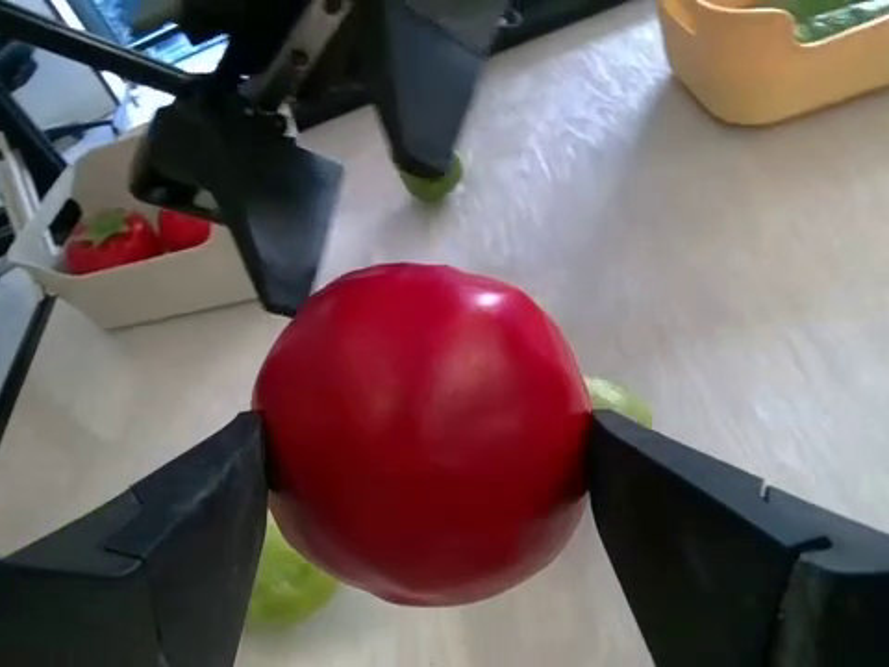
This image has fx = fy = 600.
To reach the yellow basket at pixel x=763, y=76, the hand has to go right.
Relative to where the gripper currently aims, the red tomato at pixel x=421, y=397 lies 4mm left and 13mm up.
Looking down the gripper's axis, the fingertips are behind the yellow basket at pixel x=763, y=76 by 266mm.
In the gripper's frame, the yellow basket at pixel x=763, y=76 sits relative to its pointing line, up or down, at 74mm up.
